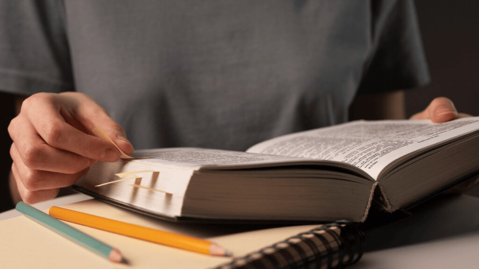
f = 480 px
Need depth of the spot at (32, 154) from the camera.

47.5 cm

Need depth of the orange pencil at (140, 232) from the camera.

36.9 cm

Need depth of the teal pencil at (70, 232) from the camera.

38.0 cm

